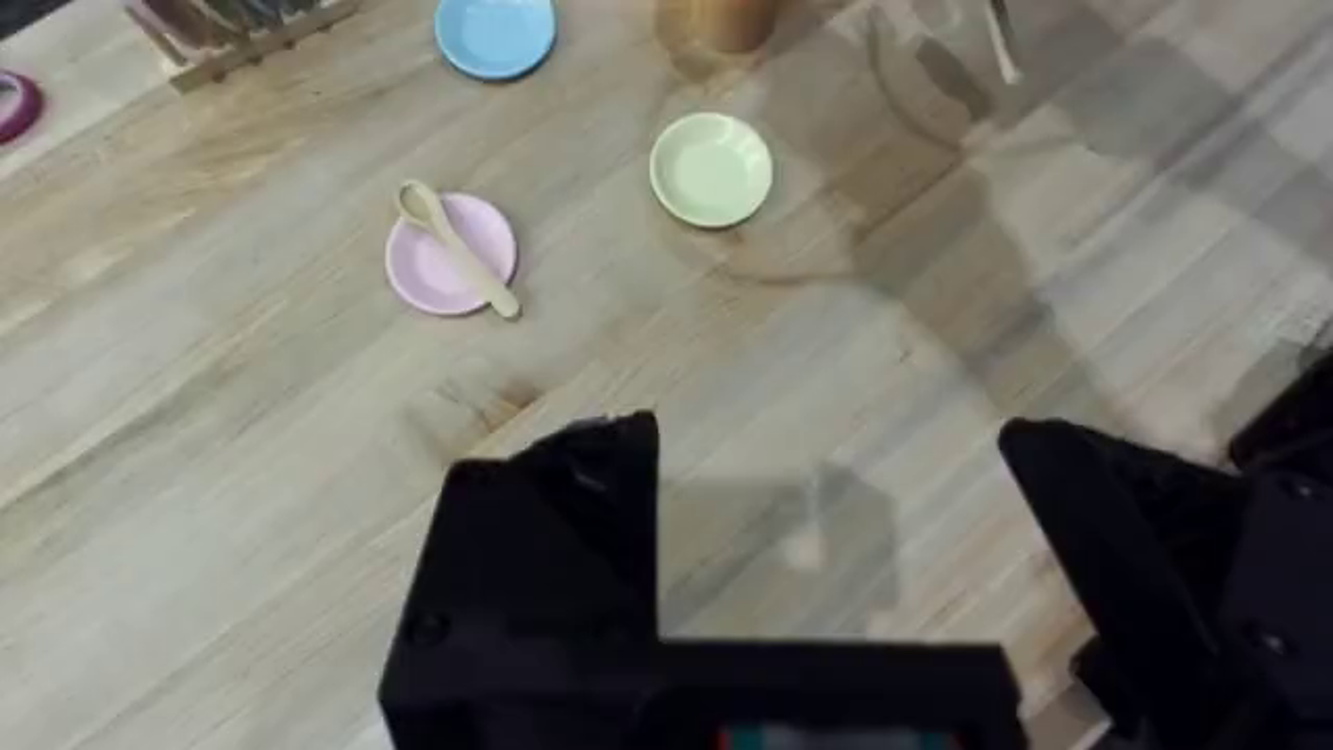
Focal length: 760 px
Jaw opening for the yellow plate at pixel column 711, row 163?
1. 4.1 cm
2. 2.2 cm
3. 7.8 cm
3
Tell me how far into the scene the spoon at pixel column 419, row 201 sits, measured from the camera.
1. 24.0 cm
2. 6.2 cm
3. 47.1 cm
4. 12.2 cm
3
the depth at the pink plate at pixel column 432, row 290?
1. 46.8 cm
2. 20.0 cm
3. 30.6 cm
1
